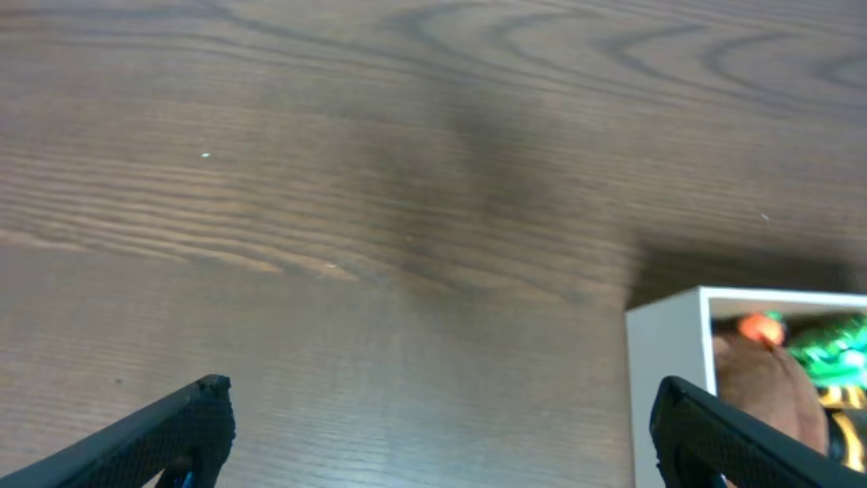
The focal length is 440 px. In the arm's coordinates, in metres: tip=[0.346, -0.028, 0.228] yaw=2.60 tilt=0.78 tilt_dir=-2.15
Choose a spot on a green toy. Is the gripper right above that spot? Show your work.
Green toy: pixel (829, 350)
Going straight down, the gripper lands at: (421, 394)
Error right in the image ≈ 0.241 m
Error up in the image ≈ 0.027 m
Image right, in the arm's axes = (cos(yaw), sin(yaw)) = (cos(2.60), sin(2.60)) = (-0.857, 0.516)
Image up, in the arm's axes = (-sin(yaw), cos(yaw)) = (-0.516, -0.857)
Move = error right · image right + error up · image up = 0.241 · (-0.857, 0.516) + 0.027 · (-0.516, -0.857) = (-0.220, 0.101) m
Target = tip + move = (0.346, -0.028) + (-0.220, 0.101) = (0.126, 0.073) m
Distance to move = √((-0.220)² + 0.101²) = 0.242 m
Lined up (within 0.02 m)? 0.242 ≥ 0.02, so no
